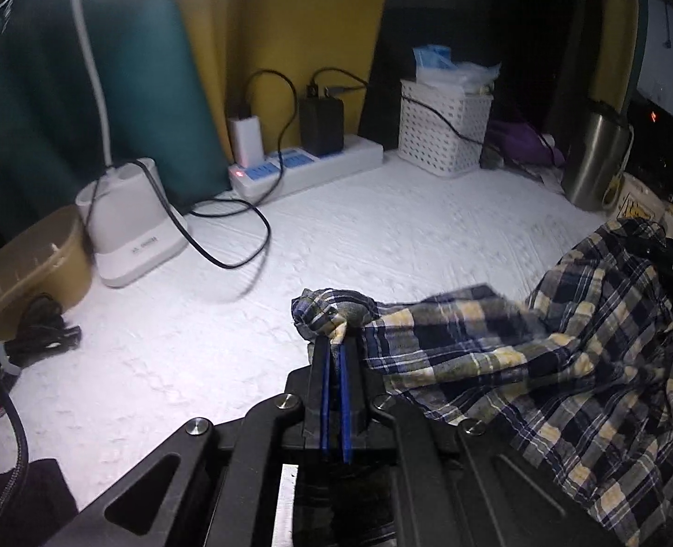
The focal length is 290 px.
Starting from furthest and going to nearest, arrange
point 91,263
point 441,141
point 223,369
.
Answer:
1. point 441,141
2. point 91,263
3. point 223,369

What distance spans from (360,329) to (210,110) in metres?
0.241

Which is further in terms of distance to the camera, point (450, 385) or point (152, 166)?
point (152, 166)

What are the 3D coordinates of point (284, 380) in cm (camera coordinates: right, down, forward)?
(-3.0, 6.2, 15.8)

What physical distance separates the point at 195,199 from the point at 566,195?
512 mm

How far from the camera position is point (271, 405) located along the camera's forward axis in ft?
0.253

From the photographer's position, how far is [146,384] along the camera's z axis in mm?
144

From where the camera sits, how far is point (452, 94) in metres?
0.262

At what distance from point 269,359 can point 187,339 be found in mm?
62

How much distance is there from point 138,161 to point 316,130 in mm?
193

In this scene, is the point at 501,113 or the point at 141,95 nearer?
the point at 141,95

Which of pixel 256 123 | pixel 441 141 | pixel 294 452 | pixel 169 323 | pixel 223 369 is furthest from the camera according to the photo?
pixel 441 141

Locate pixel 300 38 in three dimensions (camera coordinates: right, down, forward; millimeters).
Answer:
(-38, -254, 231)

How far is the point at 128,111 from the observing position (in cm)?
16.8

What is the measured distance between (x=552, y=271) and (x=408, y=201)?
0.167 meters

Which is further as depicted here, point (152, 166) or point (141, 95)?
point (152, 166)

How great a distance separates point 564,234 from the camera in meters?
0.264

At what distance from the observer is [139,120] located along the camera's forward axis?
0.597 feet

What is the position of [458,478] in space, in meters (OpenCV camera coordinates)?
(0.029, 0.048, 0.050)

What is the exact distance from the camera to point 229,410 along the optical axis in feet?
0.464

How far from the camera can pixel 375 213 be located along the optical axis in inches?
10.95

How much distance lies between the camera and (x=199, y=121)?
219mm

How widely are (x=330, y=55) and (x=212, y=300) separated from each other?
0.289 meters
